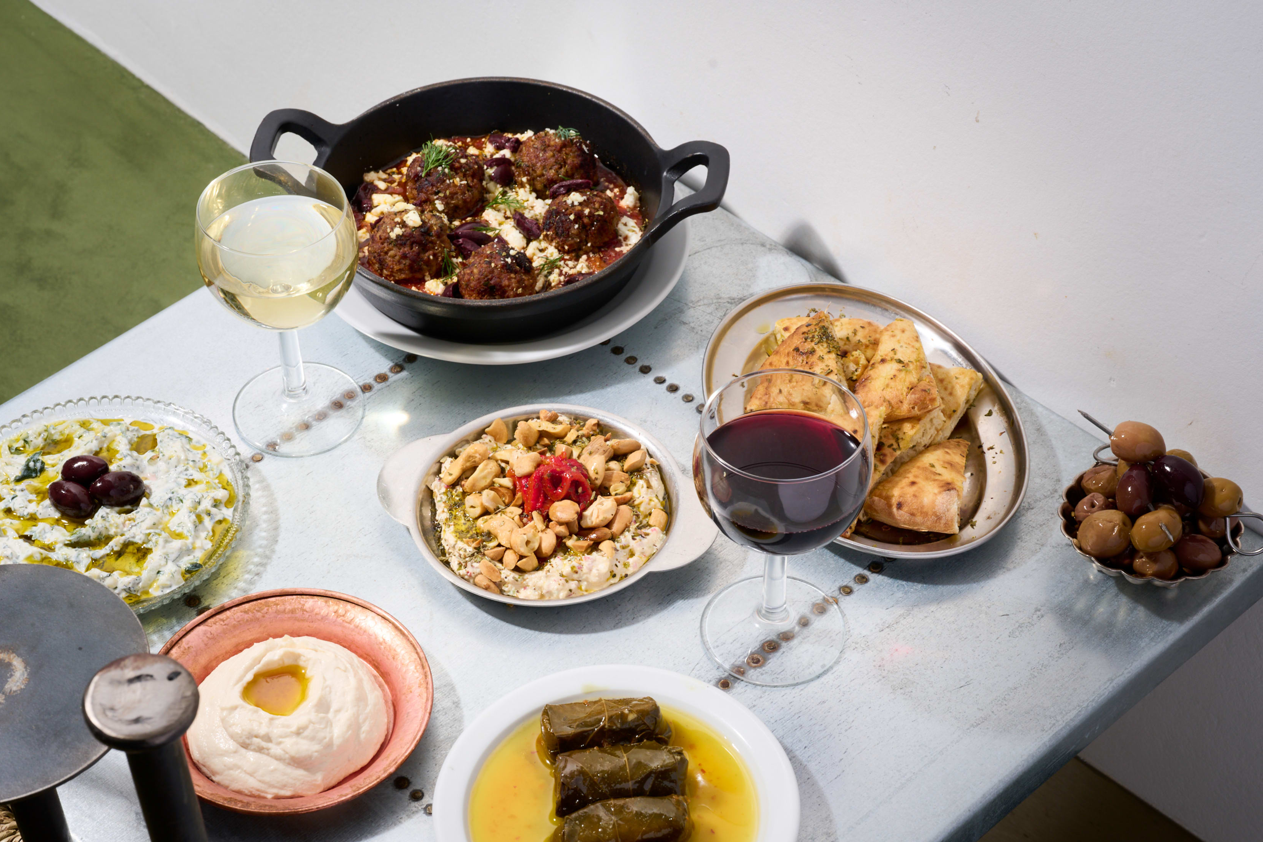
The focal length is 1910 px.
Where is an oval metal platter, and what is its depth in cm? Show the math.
Location: (941, 348)
Edges: (750, 298), (1017, 506)
Span in the image = sqrt((1017 - 750)^2 + (506 - 298)^2) = 338 px
Real span: about 17.1 cm
Depth = focal length * real span / span in the image = 1910 * 17.1 / 338 = 96.6 cm
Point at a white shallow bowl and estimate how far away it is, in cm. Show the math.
Location: (671, 696)
Edges: (434, 811), (797, 808)
Span in the image = sqrt((797 - 434)^2 + (811 - 808)^2) = 363 px
Real span: about 15.4 cm
Depth = focal length * real span / span in the image = 1910 * 15.4 / 363 = 81.0 cm
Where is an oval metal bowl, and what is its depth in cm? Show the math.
Location: (425, 466)
Edges: (378, 484), (712, 522)
Span in the image = sqrt((712 - 378)^2 + (522 - 484)^2) = 336 px
Real span: about 16.1 cm
Depth = focal length * real span / span in the image = 1910 * 16.1 / 336 = 91.5 cm
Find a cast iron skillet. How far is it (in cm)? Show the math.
Location: (510, 116)
Edges: (250, 155), (712, 208)
Span in the image = sqrt((712 - 250)^2 + (208 - 155)^2) = 465 px
Real span: about 25.5 cm
Depth = focal length * real span / span in the image = 1910 * 25.5 / 465 = 104.7 cm
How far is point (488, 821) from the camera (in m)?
0.811
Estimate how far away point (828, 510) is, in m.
0.804
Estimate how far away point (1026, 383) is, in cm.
101.7
